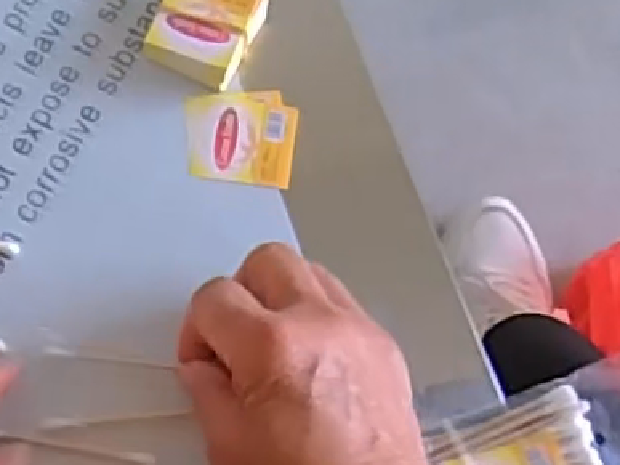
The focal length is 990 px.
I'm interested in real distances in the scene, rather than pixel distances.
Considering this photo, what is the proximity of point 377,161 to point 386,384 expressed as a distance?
0.405 feet

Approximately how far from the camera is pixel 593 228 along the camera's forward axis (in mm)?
930

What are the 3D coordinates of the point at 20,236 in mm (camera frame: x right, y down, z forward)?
(-124, 2, 412)

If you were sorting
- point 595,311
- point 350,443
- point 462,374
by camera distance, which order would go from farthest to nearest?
point 595,311 > point 462,374 > point 350,443

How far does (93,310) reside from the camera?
407mm

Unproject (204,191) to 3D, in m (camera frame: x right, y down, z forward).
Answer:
(-0.046, -0.018, 0.427)

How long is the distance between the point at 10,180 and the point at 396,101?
2.072 ft

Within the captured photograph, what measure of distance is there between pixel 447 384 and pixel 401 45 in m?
0.66

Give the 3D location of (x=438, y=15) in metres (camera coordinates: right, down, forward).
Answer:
(0.129, -0.224, 1.040)

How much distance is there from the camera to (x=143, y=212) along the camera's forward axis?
0.42 meters

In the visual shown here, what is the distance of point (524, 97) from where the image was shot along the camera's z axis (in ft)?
3.32

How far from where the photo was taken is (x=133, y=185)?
1.393ft

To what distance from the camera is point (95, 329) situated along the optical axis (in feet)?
1.33

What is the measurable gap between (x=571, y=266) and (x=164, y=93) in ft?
1.81

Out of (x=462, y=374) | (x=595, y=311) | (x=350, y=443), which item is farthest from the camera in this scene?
(x=595, y=311)

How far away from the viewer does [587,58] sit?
102.1 cm

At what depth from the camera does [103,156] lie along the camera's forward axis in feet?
1.40

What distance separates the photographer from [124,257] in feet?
1.36

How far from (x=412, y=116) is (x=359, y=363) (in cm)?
68.0

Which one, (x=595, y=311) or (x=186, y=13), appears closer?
(x=186, y=13)

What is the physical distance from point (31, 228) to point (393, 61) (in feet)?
2.17
